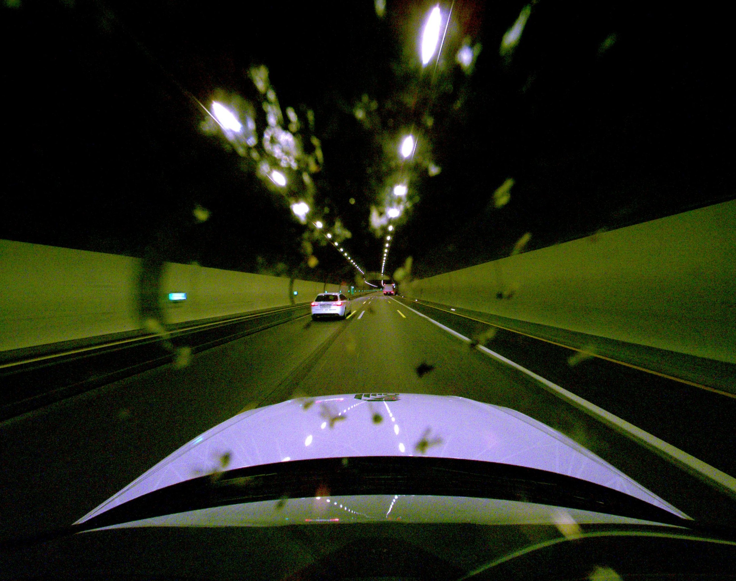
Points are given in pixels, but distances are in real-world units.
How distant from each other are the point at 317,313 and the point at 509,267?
9782 mm

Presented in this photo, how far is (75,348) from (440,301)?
2543cm

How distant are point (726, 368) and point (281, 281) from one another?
28.8 metres

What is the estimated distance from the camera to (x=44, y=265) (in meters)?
8.34

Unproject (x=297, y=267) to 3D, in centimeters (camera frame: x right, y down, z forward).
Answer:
(-871, -247, 3154)

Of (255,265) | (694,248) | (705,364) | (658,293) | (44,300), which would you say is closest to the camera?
(705,364)

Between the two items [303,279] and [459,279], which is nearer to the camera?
[459,279]

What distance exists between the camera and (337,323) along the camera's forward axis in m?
13.0

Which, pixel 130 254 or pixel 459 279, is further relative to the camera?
pixel 459 279

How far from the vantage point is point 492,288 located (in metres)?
16.1

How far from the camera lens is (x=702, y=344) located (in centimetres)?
547

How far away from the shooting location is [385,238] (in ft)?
109

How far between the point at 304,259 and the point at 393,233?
1094 centimetres

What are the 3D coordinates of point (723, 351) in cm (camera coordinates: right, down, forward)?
(652, 115, 512)

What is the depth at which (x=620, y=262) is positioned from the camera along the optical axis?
24.8 feet

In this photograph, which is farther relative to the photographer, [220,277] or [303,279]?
[303,279]

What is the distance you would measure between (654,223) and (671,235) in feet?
1.49

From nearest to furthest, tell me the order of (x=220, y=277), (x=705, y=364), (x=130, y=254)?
(x=705, y=364) < (x=130, y=254) < (x=220, y=277)

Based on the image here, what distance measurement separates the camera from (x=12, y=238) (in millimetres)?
7485

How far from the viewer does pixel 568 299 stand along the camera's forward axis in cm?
956

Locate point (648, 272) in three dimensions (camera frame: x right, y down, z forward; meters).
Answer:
(6.81, -0.40, 6.80)

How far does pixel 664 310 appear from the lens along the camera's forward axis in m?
6.35

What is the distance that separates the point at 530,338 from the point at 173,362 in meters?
9.41
